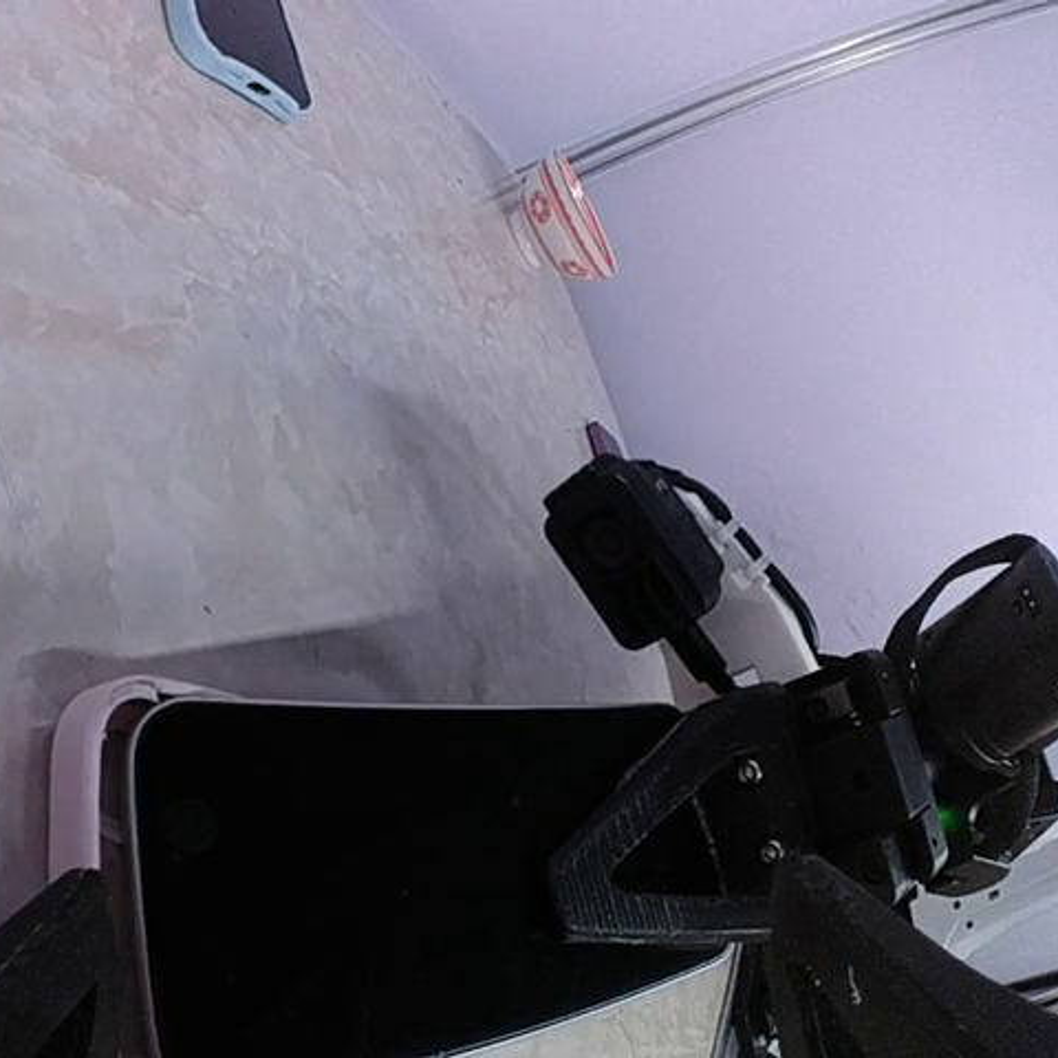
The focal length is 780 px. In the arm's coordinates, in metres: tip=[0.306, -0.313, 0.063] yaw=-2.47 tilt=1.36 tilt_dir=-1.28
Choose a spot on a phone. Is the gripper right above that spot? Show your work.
Phone: pixel (236, 42)
Spot straight below the gripper: (237, 933)
Error right in the picture ≈ -0.063 m
Error up in the picture ≈ 0.262 m
Picture right, in the arm's axes = (cos(yaw), sin(yaw)) = (cos(-2.47), sin(-2.47)) = (-0.783, -0.622)
Picture up, in the arm's axes = (-sin(yaw), cos(yaw)) = (0.622, -0.783)
Move = error right × picture right + error up × picture up = -0.063 × (-0.783, -0.622) + 0.262 × (0.622, -0.783) = (0.212, -0.166) m
Goal = tip + move = (0.306, -0.313) + (0.212, -0.166) = (0.518, -0.479) m
Distance to move = √(0.212² + (-0.166)²) = 0.269 m
Lined up (within 0.02 m)? 0.269 ≥ 0.02, so no
